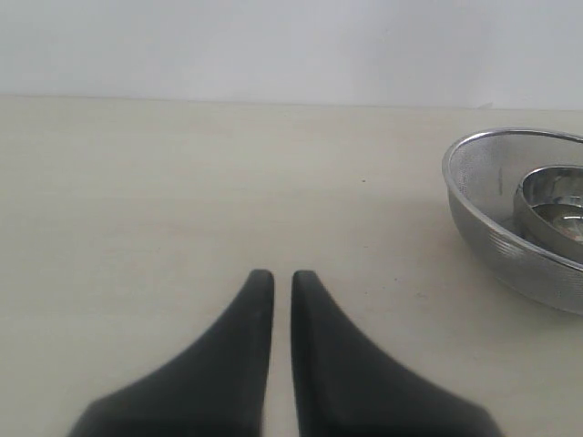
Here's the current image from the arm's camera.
Question: Which is closer to the camera if you compare the point at <519, 118> and the point at <80, 227>? Format: JSON
Answer: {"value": "point at <80, 227>"}

Question: How far from the camera would you say the point at <38, 167> is? Use mm. Format: JSON
Answer: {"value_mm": 496}

Question: Need the farther of the point at <86, 234> and the point at <352, 70> from the camera. Format: JSON
Answer: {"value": "point at <352, 70>"}

Question: Distance of the point at <401, 218> from the lens? Use mm. Format: JSON
Answer: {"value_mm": 440}

Question: The point at <564, 386> is how far from the camera? Use mm. Format: JSON
Answer: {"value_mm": 291}

Question: How far do you reckon the point at <86, 234> is from the point at <352, 70>? Use mm. Format: JSON
Answer: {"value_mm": 432}

